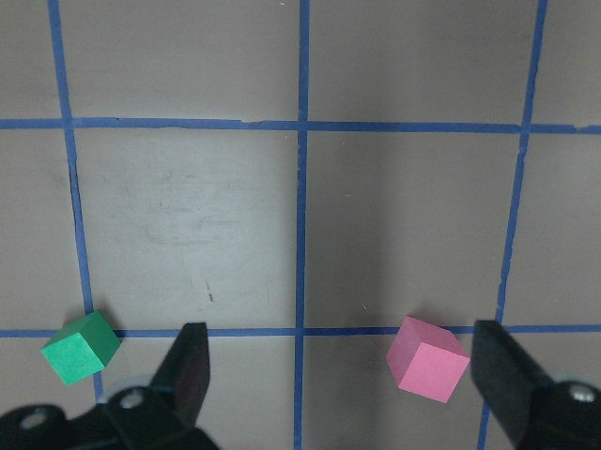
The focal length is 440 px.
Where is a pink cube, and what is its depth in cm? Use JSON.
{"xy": [428, 361], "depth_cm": 46.6}
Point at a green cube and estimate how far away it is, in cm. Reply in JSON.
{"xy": [80, 351], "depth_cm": 45.8}
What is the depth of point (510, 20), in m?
0.44
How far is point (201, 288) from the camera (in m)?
0.50
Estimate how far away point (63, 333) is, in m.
0.47
